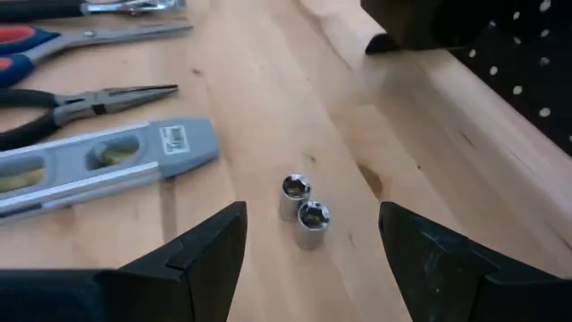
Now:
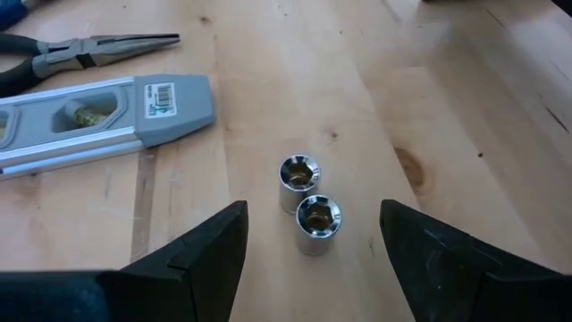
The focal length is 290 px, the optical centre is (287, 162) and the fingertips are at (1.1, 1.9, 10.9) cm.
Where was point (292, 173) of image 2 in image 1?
[290, 188]
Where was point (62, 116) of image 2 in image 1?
[92, 157]
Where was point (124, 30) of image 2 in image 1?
[127, 83]
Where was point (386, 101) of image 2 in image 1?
[349, 131]
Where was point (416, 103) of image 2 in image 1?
[371, 132]
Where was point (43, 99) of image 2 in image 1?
[73, 144]
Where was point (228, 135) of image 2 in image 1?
[230, 165]
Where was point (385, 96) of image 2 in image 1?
[347, 127]
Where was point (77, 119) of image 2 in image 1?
[103, 159]
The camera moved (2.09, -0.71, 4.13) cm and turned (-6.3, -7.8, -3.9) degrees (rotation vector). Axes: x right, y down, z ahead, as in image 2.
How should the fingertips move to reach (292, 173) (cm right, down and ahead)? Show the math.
In image 1: (290, 188)
Lens distortion: small
Corrected for the turn = (290, 188) rotated by (6.3, 7.8, 3.9) degrees = (329, 158)
Disparity in x = 329 − 292 = 37 px
Pixels from centre = 329 − 287 = 42 px
Depth = (focal length × move right − pixels from centre × move ahead) / disparity = (290 × 2.09 − 42 × 4.13) / 37 = (606.1 − 173.46) / 37 = 432.64 / 37 = 11.7 cm
Right of the camera = (x − centre x) × depth / focal length = (292 − 287) × 11.7 / 290 = 0.2 cm
Down from the camera = (y − centre y) × depth / focal length = (173 − 162) × 11.7 / 290 = 0.4 cm
From the fingertips = (right, down, depth) − fingertips = (0.2, 0.4, 11.7) − (1.1, 1.9, 10.9) = (-0.9, -1.5, 0.8) cm
Between the fingers? maybe
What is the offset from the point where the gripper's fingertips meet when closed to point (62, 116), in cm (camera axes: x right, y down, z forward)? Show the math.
In image 1: (92, 157)
Lens distortion: small
Corrected for the turn = (92, 157) rotated by (6.3, 7.8, 3.9) degrees = (145, 115)
Disparity in x = 145 − 62 = 83 px
Pixels from centre = 145 − 287 = -142 px
Depth = (focal length × move right − pixels from centre × move ahead) / disparity = (290 × 2.09 − (-142) × 4.13) / 83 = (606.1 − (-586.46)) / 83 = 1192.56 / 83 = 14.4 cm
Right of the camera ≈ -11.4 cm
Down from the camera ≈ -2.3 cm
From the fingertips = (right, down, depth) − fingertips = (-11.4, -2.3, 14.4) − (1.1, 1.9, 10.9) = (-12.5, -4.2, 3.5) cm
Between the fingers? no
